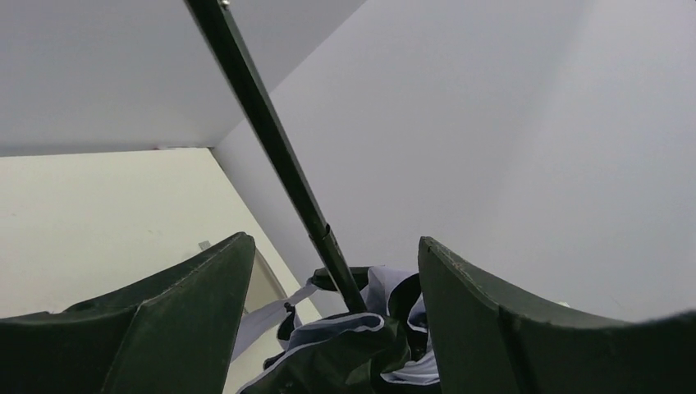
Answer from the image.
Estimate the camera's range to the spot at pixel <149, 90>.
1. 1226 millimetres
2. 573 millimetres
2. 573 millimetres
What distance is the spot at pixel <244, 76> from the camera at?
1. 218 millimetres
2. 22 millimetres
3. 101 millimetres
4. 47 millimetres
3. 101 millimetres
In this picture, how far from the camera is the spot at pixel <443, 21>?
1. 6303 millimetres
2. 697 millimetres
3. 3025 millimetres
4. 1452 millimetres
2. 697 millimetres
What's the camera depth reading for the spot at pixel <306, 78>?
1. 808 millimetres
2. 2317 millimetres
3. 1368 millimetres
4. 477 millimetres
1. 808 millimetres
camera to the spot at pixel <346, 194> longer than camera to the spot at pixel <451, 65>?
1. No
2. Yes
2. Yes
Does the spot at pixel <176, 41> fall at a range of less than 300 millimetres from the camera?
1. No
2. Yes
1. No
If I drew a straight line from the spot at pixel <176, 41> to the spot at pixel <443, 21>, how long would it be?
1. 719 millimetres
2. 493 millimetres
2. 493 millimetres
